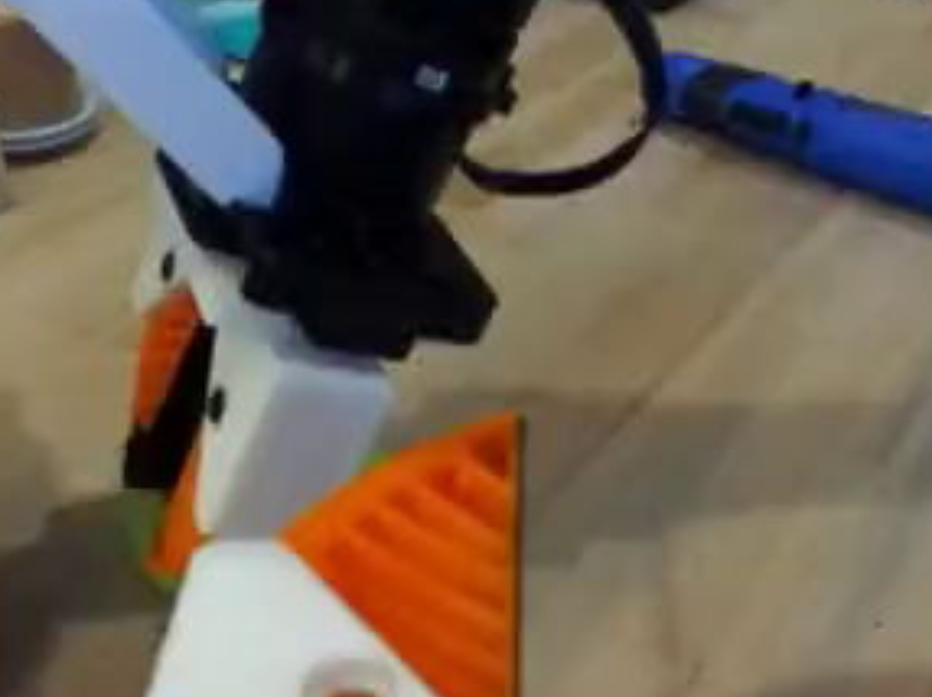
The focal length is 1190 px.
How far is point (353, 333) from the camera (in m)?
0.276
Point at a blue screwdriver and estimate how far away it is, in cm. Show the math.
Location: (914, 157)
Opposite edges: (828, 176), (850, 94)
Apparent size = √((850 − 828)² + (176 − 94)²) = 85 px
Physical size ≈ 4.3 cm
Distance = focal length × physical size ÷ apparent size = 1190 × 4.3 ÷ 85 = 60.2 cm
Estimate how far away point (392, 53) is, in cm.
26.4
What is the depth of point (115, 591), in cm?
37.0
